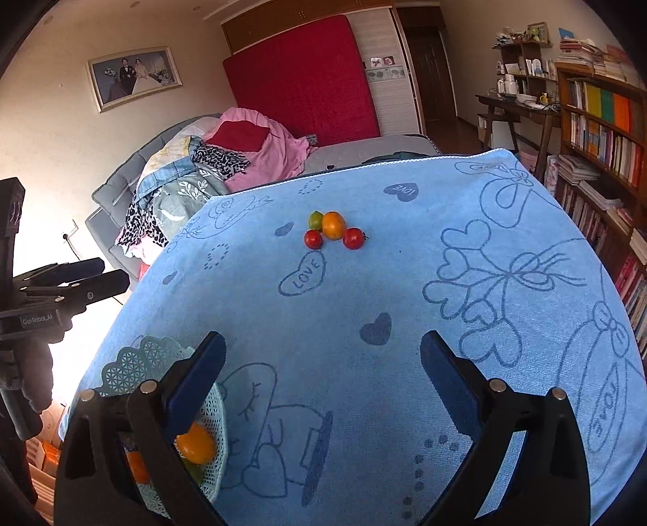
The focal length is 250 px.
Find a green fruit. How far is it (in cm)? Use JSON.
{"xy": [315, 218], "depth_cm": 37.2}
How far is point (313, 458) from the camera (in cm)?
15.7
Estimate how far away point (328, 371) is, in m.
0.215
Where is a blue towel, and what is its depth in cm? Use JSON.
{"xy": [340, 428], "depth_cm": 17.2}
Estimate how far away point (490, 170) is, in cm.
36.2
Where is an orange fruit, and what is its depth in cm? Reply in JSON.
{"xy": [333, 225], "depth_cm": 34.1}
